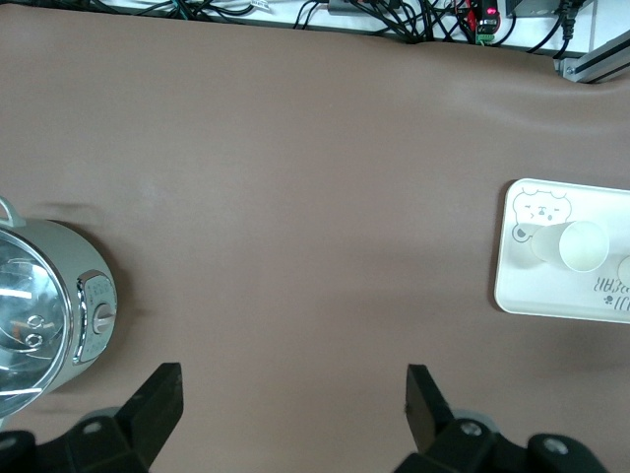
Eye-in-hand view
1. Which way should the cup be pushed to move it toward the middle of the photo, left or right?
left
2. Suppose the right side of the image were blacked out. Would the cup be hidden?
yes
